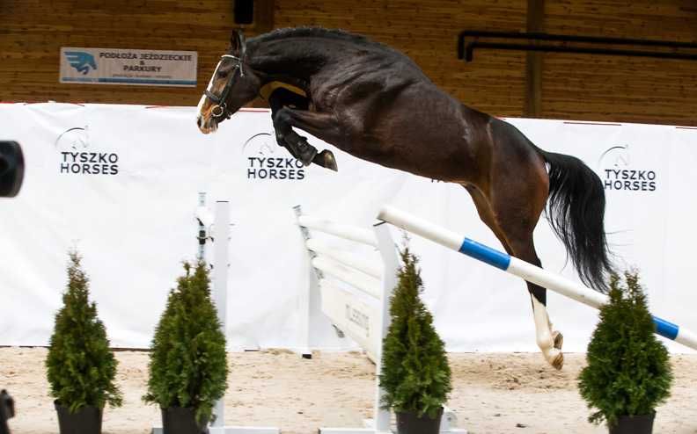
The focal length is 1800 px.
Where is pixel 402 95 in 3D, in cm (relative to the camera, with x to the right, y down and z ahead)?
(27, -62, 910)

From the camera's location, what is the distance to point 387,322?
765 centimetres

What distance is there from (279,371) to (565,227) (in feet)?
6.83

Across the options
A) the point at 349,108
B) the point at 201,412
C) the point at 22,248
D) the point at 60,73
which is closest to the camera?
the point at 201,412

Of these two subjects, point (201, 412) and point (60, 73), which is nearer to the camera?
point (201, 412)

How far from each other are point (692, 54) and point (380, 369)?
662 inches

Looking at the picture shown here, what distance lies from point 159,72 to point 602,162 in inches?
369

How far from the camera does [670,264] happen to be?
13.3m

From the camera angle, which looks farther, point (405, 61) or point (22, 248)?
point (22, 248)

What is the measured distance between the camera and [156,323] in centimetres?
1216

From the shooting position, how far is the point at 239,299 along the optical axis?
12484mm

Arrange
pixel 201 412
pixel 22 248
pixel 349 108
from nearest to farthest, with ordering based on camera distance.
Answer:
pixel 201 412
pixel 349 108
pixel 22 248

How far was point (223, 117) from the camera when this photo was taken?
896 centimetres

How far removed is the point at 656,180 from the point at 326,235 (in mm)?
2480

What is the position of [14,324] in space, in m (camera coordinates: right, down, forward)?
(-2.26, 0.73, 12.21)

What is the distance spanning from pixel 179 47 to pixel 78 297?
14.4 metres

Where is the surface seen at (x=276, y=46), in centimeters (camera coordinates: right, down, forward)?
(-36, -86, 905)

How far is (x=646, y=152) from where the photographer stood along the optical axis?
522 inches

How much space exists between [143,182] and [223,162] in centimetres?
56

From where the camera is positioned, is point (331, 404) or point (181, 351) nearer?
point (181, 351)

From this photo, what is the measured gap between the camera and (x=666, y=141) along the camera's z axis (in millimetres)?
13320

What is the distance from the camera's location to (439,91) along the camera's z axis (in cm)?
935

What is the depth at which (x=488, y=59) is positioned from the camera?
74.4 ft
